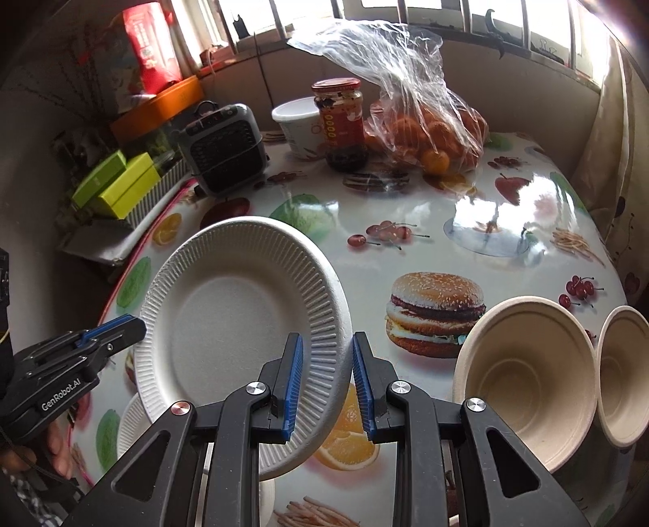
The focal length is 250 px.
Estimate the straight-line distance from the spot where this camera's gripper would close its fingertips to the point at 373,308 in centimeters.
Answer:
9.6

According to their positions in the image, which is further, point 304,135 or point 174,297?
point 304,135

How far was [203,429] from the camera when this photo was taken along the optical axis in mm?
63

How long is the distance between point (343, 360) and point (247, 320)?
0.069m

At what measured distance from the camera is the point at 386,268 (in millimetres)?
235

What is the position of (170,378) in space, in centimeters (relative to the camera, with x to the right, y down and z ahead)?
(-11.0, 7.4, 14.5)

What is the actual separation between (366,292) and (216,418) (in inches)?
6.95

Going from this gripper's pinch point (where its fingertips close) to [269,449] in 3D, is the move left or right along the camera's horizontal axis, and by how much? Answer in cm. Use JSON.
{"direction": "left", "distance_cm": 2.9}

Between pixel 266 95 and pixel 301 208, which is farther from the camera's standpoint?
pixel 266 95

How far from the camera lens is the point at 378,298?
0.219m

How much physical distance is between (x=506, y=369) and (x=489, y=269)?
10.3cm

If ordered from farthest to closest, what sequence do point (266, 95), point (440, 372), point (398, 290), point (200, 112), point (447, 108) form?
point (266, 95) > point (200, 112) > point (447, 108) > point (398, 290) > point (440, 372)

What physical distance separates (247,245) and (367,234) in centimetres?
14.4

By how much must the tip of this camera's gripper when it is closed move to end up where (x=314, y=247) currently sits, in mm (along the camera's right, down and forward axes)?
(-6, -52, 12)

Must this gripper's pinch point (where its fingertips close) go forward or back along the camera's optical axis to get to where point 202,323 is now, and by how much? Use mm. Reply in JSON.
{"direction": "forward", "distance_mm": 29}

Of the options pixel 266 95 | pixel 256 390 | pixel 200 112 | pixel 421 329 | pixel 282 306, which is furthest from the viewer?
pixel 266 95

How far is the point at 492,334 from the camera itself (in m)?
0.142

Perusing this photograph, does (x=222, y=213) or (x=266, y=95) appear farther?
(x=266, y=95)

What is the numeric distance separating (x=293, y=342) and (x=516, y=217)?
0.998 ft

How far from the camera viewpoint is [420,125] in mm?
275

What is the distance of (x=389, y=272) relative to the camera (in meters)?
0.232

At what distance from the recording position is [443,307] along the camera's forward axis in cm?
20.1

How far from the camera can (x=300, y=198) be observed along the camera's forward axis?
1.059 feet

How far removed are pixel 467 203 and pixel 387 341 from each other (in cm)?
20.6

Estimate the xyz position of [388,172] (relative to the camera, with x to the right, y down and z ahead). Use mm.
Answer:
(92, -147, 327)

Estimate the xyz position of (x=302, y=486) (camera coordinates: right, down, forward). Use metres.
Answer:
(-0.016, 0.157, 0.137)

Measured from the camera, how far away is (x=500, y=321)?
13.9cm
